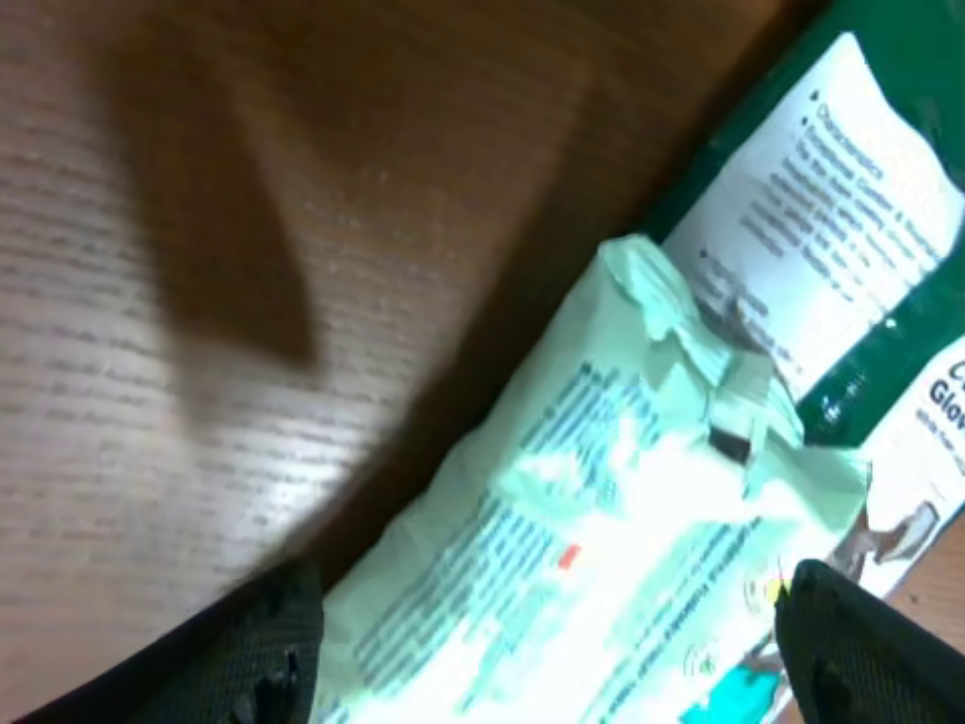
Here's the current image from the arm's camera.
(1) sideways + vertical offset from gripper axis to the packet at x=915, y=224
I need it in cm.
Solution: Move 7.5 cm to the right and 4.0 cm up.
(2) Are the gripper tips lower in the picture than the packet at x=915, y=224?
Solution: Yes.
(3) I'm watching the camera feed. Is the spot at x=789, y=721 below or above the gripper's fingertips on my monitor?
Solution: In the image, the spot at x=789, y=721 is below the gripper's fingertips.
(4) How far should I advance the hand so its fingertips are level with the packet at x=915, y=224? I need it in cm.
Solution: About 6.0 cm along the axis.
